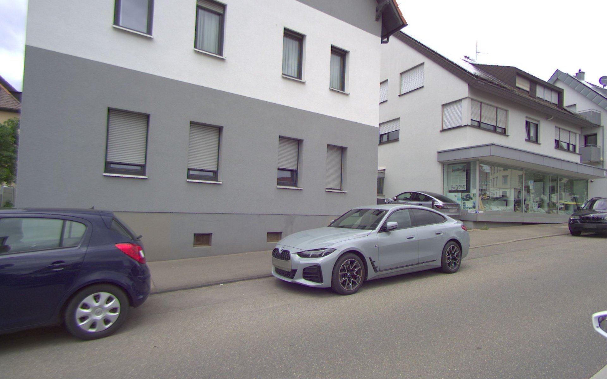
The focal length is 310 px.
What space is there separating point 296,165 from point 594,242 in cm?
1009

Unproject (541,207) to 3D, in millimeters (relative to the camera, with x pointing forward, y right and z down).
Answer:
(19191, 14495, 903)

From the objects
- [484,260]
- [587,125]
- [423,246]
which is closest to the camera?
[423,246]

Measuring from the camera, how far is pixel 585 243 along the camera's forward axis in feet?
32.6

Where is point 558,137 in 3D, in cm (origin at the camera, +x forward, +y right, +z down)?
(2085, 1693, -350)

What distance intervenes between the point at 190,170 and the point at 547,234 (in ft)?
45.7

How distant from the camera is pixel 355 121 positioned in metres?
10.9

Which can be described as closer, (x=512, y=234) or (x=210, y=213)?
(x=210, y=213)

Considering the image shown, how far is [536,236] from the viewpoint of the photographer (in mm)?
12093

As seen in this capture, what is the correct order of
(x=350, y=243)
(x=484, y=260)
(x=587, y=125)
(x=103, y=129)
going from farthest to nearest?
(x=587, y=125) → (x=484, y=260) → (x=103, y=129) → (x=350, y=243)

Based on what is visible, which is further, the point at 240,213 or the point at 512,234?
the point at 512,234

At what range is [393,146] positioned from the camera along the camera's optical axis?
1997 centimetres

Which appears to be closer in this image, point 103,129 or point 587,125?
point 103,129

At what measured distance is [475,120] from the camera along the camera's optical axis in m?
16.5

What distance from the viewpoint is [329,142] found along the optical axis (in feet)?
34.2

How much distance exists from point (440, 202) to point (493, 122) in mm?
6237

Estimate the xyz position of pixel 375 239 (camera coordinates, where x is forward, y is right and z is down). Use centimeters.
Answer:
(553, 123, 81)

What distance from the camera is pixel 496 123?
17.3 metres

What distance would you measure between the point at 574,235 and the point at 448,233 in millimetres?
9581

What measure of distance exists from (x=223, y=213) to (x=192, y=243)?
1093 millimetres

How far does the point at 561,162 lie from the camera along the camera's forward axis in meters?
17.8

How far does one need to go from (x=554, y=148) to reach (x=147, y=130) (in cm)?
2388

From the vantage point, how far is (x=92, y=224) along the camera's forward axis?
3.68 m
